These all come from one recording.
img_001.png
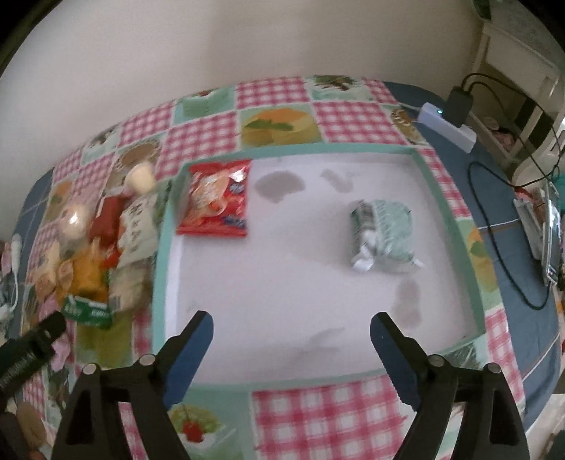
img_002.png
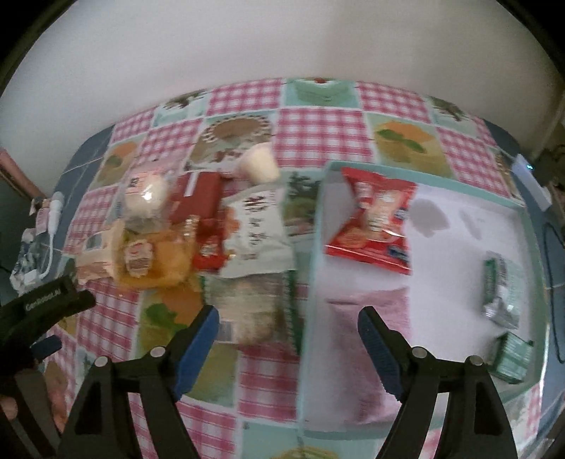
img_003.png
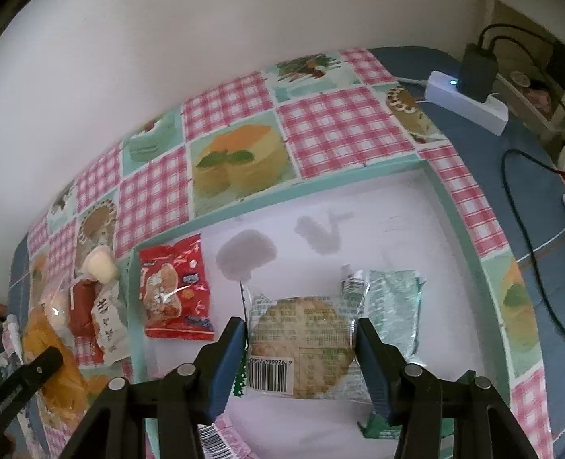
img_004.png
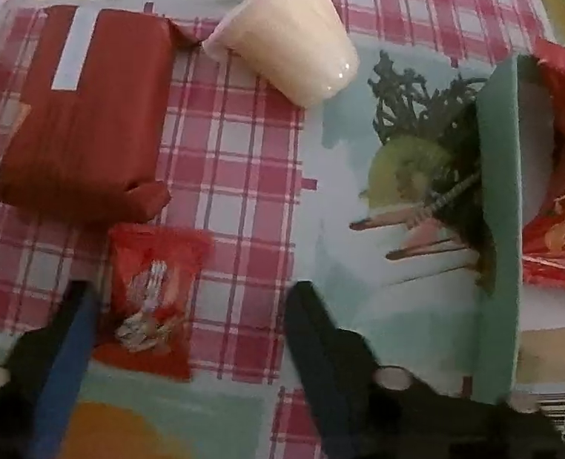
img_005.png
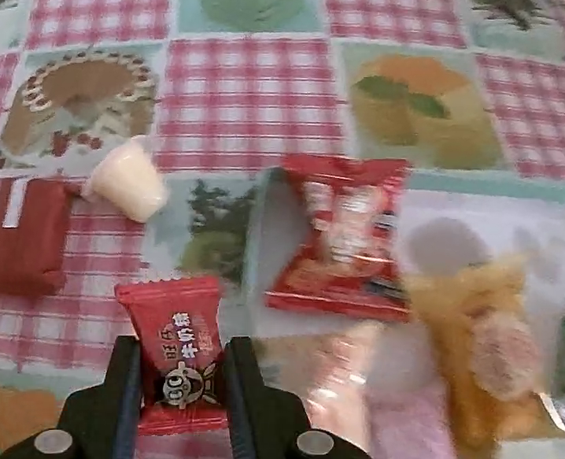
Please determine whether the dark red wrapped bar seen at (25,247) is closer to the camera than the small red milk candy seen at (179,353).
No.
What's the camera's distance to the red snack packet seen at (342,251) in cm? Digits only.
22.9
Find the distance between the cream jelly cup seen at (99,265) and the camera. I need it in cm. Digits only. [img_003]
22.6
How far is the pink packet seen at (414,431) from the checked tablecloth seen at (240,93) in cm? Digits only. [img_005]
23.9
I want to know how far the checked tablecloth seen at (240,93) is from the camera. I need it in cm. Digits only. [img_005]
32.5
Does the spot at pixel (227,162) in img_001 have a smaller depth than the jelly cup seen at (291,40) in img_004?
No.
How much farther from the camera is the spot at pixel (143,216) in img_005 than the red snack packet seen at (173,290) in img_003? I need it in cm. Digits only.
7.5
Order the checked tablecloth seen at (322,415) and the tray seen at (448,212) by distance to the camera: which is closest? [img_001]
checked tablecloth
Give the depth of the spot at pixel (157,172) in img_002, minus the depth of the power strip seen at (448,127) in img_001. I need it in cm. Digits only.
-8.6
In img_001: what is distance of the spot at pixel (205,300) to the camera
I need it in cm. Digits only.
19.3
